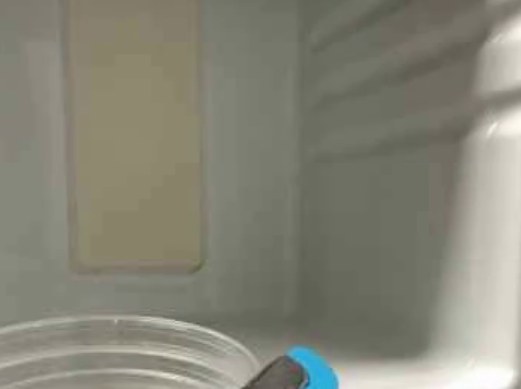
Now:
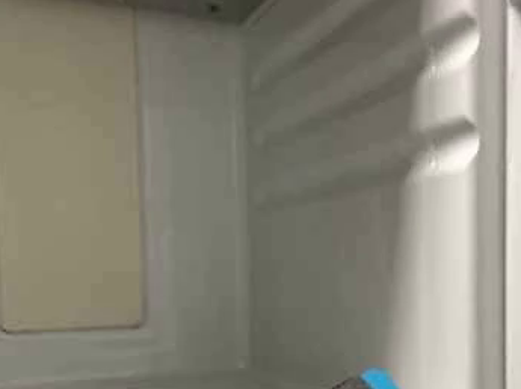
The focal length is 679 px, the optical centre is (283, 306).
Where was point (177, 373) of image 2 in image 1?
[230, 314]
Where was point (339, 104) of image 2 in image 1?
[399, 67]
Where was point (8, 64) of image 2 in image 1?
[84, 19]
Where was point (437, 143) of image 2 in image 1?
[497, 108]
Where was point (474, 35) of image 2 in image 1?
out of view
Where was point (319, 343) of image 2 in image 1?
[369, 288]
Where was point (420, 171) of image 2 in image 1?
[479, 132]
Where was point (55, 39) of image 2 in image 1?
out of view
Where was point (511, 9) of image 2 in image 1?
out of view
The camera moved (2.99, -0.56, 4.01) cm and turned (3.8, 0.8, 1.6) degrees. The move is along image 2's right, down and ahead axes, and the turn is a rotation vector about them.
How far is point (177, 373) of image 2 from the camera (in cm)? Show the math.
In image 1: (230, 314)
Lens distortion: small
Without the rotation = (230, 314) rotated by (-3.8, -0.8, -1.6) degrees = (221, 361)
Shift in x = 221 - 177 = 44 px
Pixels from centre = 221 - 283 = -62 px
Depth = (focal length × move right - pixels from centre × move ahead) / shift = (679 × 2.99 - (-62) × 4.01) / 44 = (2030.21 - (-248.62)) / 44 = 2278.83 / 44 = 51.8 cm
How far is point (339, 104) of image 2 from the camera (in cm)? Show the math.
In image 1: (399, 67)
Lens distortion: small
Without the rotation = (399, 67) rotated by (-3.8, -0.8, -1.6) degrees = (381, 114)
Shift in x = 381 - 339 = 42 px
Pixels from centre = 381 - 283 = 98 px
Depth = (focal length × move right - pixels from centre × move ahead) / shift = (679 × 2.99 - 98 × 4.01) / 42 = (2030.21 - 392.98) / 42 = 1637.23 / 42 = 39.0 cm
